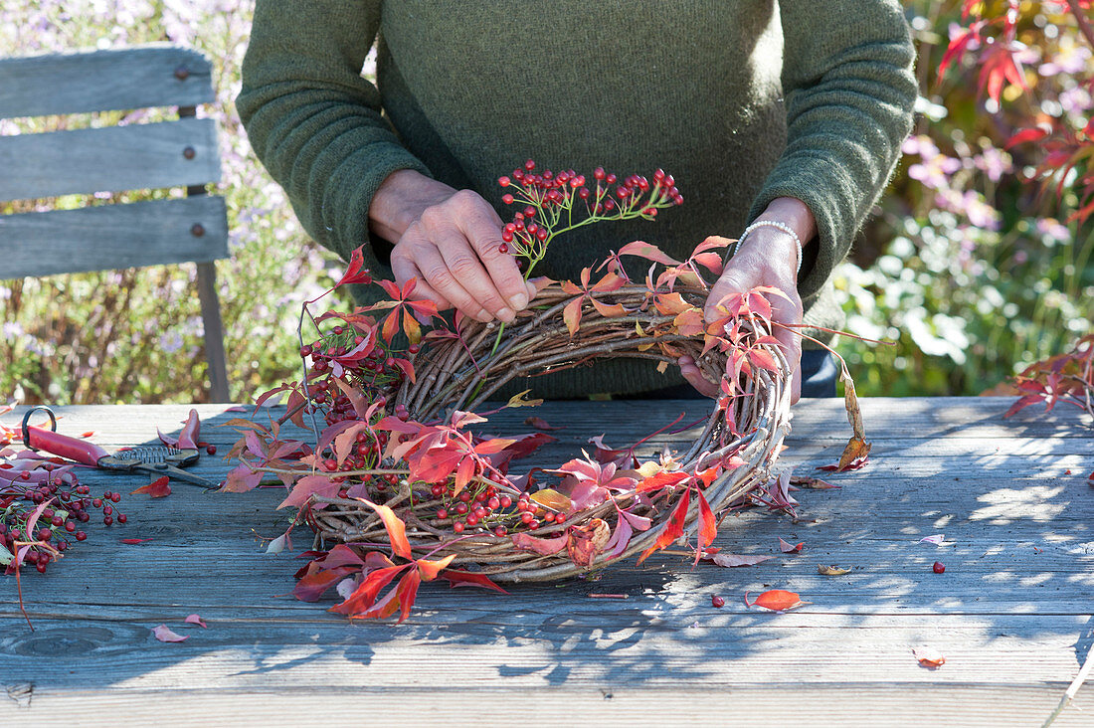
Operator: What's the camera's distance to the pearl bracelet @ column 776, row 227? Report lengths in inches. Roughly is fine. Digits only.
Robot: 43
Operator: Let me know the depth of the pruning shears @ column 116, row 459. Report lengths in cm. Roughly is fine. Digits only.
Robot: 115
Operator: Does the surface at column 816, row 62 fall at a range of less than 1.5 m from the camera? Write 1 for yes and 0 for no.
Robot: 1
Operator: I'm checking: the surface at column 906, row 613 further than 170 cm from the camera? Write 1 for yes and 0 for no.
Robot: 0
